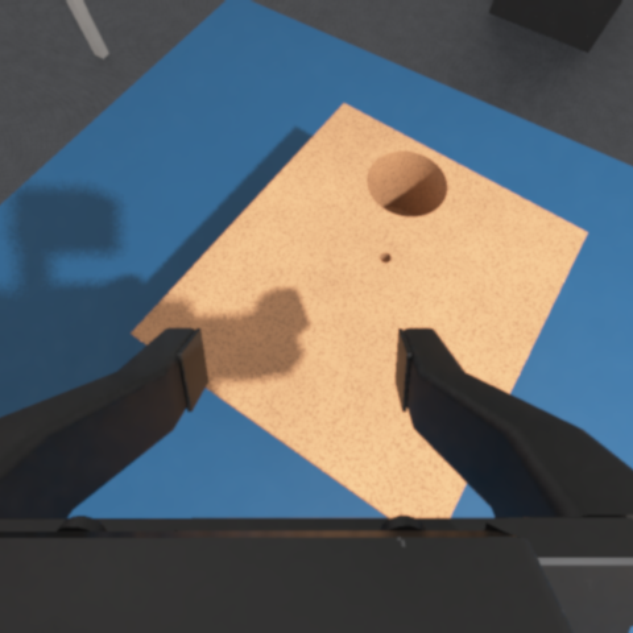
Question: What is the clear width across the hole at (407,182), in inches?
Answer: 1.8 inches.

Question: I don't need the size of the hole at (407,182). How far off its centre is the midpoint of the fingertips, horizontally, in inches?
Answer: 5.1 inches.

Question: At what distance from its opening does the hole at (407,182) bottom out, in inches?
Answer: 2.0 inches.

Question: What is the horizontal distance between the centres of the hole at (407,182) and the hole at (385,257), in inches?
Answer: 2.0 inches.

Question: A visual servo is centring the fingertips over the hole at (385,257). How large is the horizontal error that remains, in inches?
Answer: 3.2 inches.

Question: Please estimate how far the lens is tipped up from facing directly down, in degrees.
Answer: 21 degrees.

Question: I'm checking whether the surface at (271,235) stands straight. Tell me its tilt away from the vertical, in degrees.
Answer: 90 degrees.

